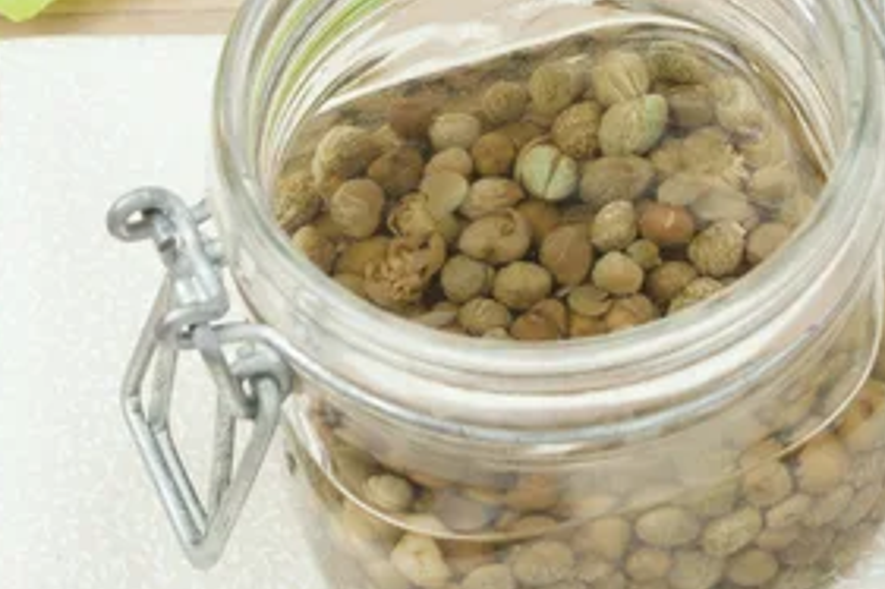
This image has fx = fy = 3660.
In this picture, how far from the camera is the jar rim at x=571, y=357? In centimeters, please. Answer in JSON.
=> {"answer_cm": 46.9}
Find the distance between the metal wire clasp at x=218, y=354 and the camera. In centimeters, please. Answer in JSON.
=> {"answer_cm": 49.2}
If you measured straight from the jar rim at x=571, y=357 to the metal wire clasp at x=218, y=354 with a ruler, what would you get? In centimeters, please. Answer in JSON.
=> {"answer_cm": 5.2}
